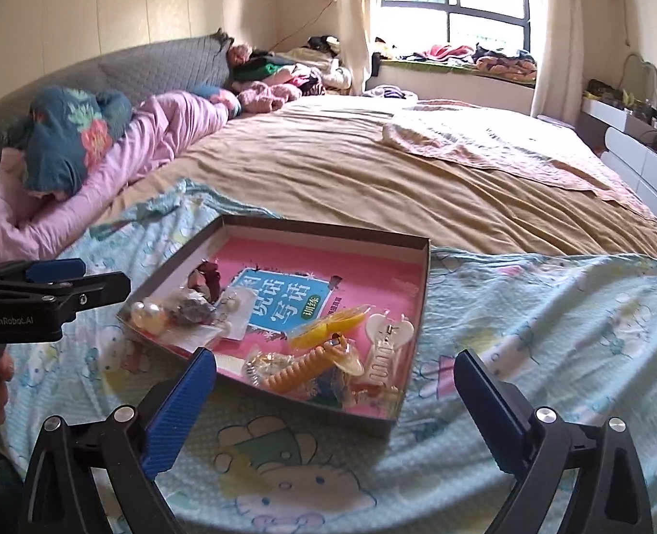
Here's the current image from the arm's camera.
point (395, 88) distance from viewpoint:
215 cm
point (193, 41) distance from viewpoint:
142 cm
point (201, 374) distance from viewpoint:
10 cm
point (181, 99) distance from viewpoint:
86 cm
